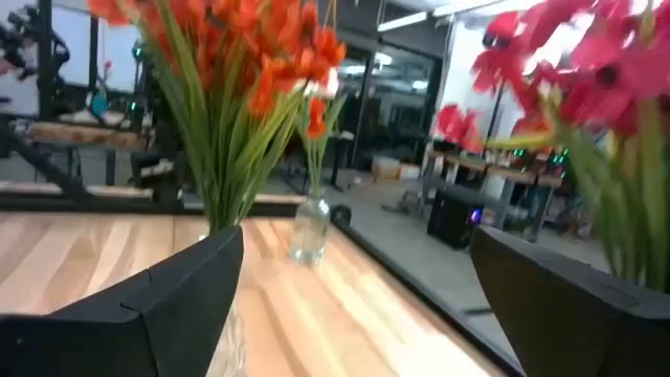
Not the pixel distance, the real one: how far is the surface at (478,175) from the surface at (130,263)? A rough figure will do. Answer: It's about 3.5 meters.
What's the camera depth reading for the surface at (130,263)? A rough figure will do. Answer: It's roughly 0.5 meters from the lens.
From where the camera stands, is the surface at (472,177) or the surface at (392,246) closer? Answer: Should be the surface at (392,246).
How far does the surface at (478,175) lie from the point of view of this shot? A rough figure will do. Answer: The surface at (478,175) sits about 3.5 meters away.
